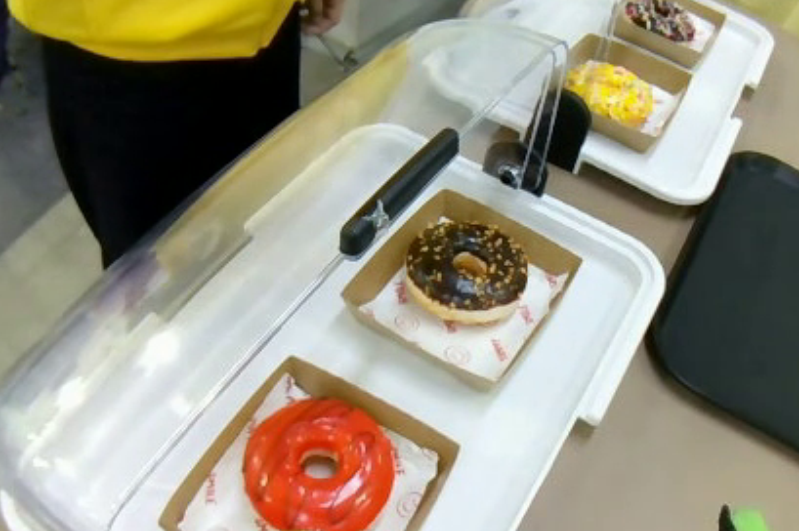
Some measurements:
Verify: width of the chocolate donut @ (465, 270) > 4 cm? yes
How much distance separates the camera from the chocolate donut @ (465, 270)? The camera is 52.4 cm from the chocolate donut @ (465, 270).
